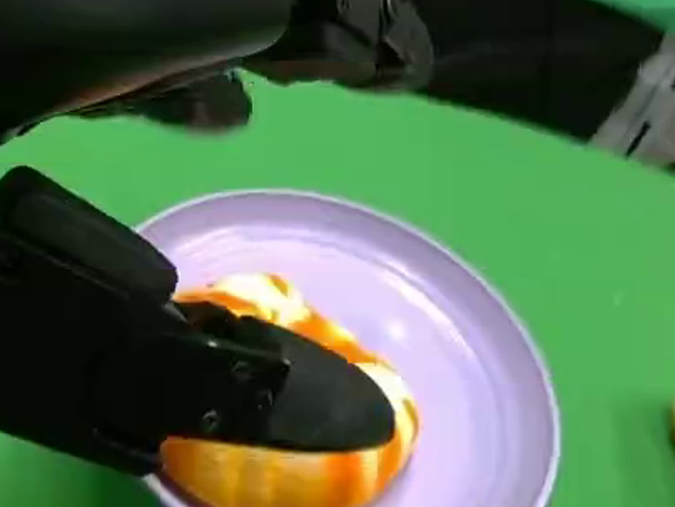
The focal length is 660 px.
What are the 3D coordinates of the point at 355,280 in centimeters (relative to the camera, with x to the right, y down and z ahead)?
(0.9, 1.4, 34.9)

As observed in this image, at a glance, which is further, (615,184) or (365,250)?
(615,184)

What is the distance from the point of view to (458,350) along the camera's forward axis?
1.084 ft

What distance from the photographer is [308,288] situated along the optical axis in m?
0.334

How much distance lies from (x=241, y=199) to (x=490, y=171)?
237mm

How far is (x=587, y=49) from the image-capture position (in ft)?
3.558

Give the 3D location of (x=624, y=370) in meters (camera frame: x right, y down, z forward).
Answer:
(0.154, 0.063, 0.364)

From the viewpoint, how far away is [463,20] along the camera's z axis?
3.531 ft

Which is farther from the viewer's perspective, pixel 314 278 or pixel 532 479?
pixel 314 278

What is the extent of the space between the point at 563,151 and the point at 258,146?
293 millimetres

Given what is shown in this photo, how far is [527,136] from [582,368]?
0.944 ft

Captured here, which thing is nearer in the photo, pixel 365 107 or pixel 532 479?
pixel 532 479

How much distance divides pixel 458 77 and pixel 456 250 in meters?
0.791

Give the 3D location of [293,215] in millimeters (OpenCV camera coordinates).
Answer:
(-24, -21, 360)

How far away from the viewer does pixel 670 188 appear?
58.5cm

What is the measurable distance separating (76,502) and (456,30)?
101.9 centimetres

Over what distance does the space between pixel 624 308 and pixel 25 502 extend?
13.55 inches

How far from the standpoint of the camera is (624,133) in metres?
1.157

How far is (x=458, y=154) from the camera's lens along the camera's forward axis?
0.519 meters

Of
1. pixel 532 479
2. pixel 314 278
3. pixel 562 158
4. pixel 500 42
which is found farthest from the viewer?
pixel 500 42

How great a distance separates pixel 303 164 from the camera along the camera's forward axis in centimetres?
43.7

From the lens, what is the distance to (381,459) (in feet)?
0.785

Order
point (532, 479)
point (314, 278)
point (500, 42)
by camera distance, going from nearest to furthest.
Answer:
point (532, 479)
point (314, 278)
point (500, 42)
